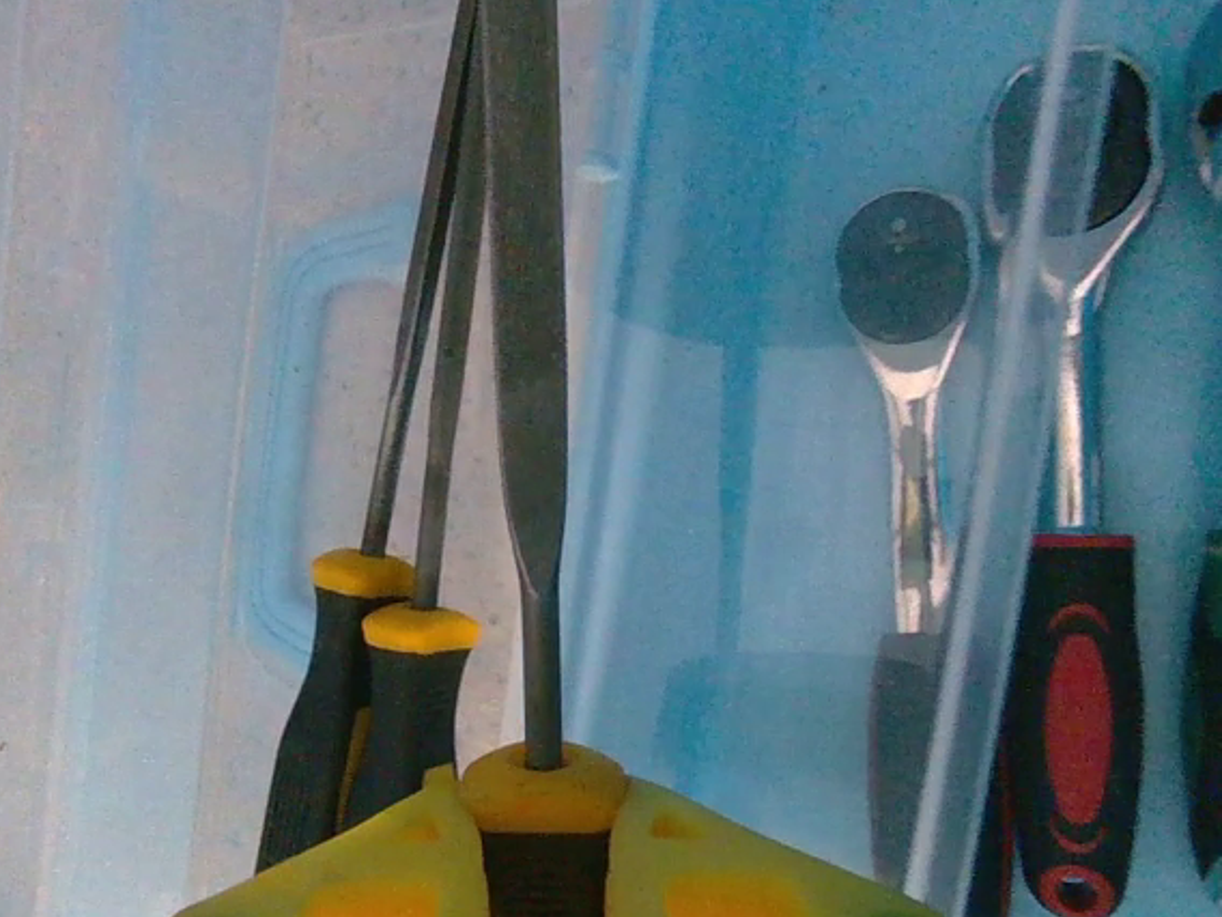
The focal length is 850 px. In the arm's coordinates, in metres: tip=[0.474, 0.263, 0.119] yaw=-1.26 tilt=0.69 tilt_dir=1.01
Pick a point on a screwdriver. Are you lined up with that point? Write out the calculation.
Screwdriver: at (364, 577)
Going straight down, the gripper lands at: (765, 701)
Offset right in the picture: about -0.037 m
Offset up in the picture: about 0.028 m
Picture right, in the arm's axes = (cos(yaw), sin(yaw)) = (cos(-1.26), sin(-1.26)) = (0.306, -0.952)
Picture up, in the arm's axes = (-sin(yaw), cos(yaw)) = (0.952, 0.306)
Move = offset right * picture right + offset up * picture up = -0.037 * (0.306, -0.952) + 0.028 * (0.952, 0.306) = (0.015, 0.044) m
New position = tip + move = (0.474, 0.263) + (0.015, 0.044) = (0.489, 0.307) m
Distance to move = sqrt(0.015^2 + 0.044^2) = 0.046 m
Lined up (within 0.02 m)? 0.046 >= 0.02, so no
